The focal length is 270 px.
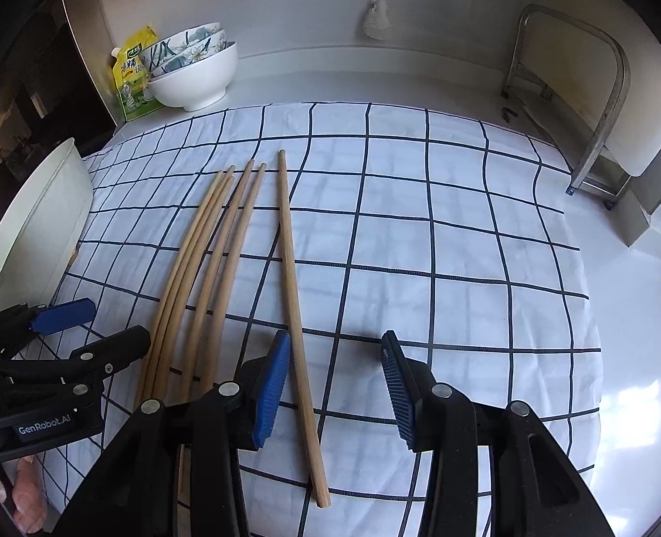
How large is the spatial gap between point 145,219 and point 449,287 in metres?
0.236

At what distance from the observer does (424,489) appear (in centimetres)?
8.6

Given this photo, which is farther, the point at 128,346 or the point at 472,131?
the point at 472,131

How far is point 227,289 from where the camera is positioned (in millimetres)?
145

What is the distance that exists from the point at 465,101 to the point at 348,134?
0.193m

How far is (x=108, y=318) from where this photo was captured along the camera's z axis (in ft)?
0.470

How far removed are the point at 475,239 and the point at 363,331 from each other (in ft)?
0.300

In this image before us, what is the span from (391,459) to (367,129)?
0.712 ft

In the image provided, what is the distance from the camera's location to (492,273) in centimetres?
13.7

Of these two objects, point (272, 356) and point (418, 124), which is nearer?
point (272, 356)

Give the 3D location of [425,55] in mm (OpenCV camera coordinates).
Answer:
(129, -297, 266)

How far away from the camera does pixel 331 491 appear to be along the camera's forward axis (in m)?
0.091

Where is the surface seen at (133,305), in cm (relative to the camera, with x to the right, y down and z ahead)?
(-13.6, 2.4, 14.8)

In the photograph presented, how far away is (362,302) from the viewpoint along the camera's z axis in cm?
13.7

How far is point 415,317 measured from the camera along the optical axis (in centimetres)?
13.0

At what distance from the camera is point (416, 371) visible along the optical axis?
0.280ft

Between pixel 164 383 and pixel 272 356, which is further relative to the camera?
pixel 164 383

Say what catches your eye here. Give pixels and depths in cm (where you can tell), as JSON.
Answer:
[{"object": "tub", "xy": [32, 233]}, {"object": "brush", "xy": [377, 20]}, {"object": "outermost chopstick", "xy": [289, 264], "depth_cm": 14.9}]
